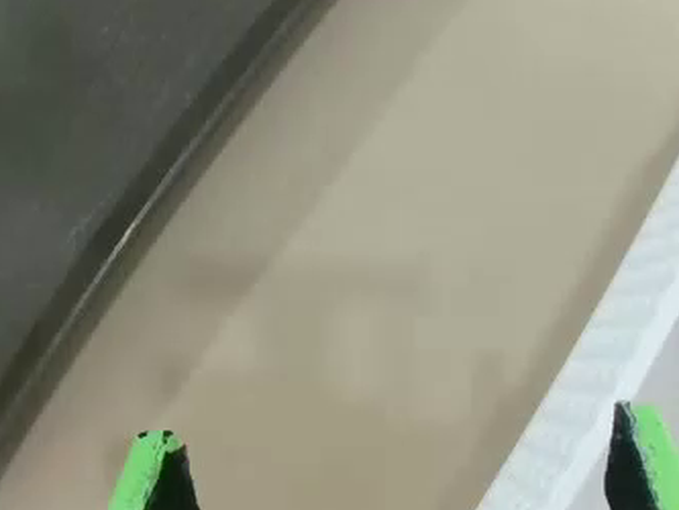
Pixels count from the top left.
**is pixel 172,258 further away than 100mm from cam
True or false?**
true

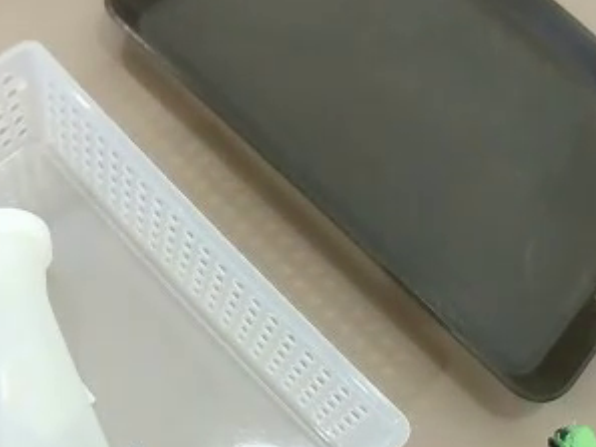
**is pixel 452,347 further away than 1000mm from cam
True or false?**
false

